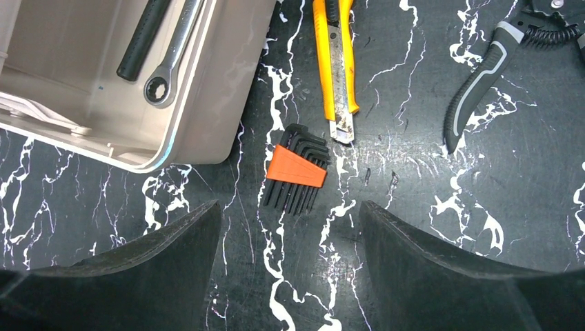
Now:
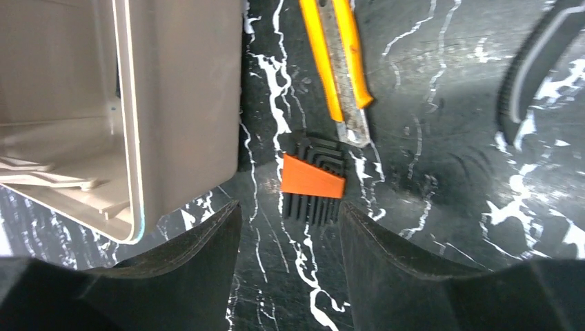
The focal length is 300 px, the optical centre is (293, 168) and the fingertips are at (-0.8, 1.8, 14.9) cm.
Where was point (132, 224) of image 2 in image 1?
[157, 151]
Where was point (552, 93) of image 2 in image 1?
[475, 122]
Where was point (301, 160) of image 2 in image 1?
[291, 151]
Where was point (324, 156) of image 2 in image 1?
[313, 149]
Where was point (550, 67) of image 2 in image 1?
[475, 104]
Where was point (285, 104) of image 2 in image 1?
[283, 106]
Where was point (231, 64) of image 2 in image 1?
[248, 68]
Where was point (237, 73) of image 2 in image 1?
[252, 76]
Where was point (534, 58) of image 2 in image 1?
[467, 95]
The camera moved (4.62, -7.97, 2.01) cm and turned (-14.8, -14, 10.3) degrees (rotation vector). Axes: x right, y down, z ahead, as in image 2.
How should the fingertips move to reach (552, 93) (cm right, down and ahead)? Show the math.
Match in image 1: (475, 122)
Lens distortion: small
Corrected for the turn = (475, 122) rotated by (14.8, 14, -10.3) degrees = (600, -36)
Parallax in y = -36 - 93 = -129 px
Pixels from centre = -36 - 168 = -204 px
Depth = (focal length * move down - pixels from centre * move ahead) / parallax = (300 * (-7.97) - (-204) * 2.01) / (-129) = (-2391 - (-410.04)) / (-129) = -1980.96 / (-129) = 15.4 cm
Right of the camera ~ 13.5 cm
Down from the camera ~ -3.9 cm
From the fingertips = (right, down, depth) - fingertips = (13.5, -3.9, 15.4) - (-0.8, 1.8, 14.9) = (14.3, -5.7, 0.5) cm
Between the fingers? no
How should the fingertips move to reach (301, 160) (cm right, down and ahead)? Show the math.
Match in image 1: (291, 151)
Lens distortion: small
Corrected for the turn = (291, 151) rotated by (14.8, 14, -10.3) degrees = (357, 62)
Parallax in y = 62 - 160 = -98 px
Pixels from centre = 62 - 168 = -106 px
Depth = (focal length * move down - pixels from centre * move ahead) / parallax = (300 * (-7.97) - (-106) * 2.01) / (-98) = (-2391 - (-213.06)) / (-98) = -2177.94 / (-98) = 22.2 cm
Right of the camera = (x - centre x) * depth / focal length = (301 - 293) * 22.2 / 300 = 0.6 cm
Down from the camera = (y - centre y) * depth / focal length = (160 - 168) * 22.2 / 300 = -0.6 cm
From the fingertips = (right, down, depth) - fingertips = (0.6, -0.6, 22.2) - (-0.8, 1.8, 14.9) = (1.4, -2.4, 7.3) cm
Between the fingers? no
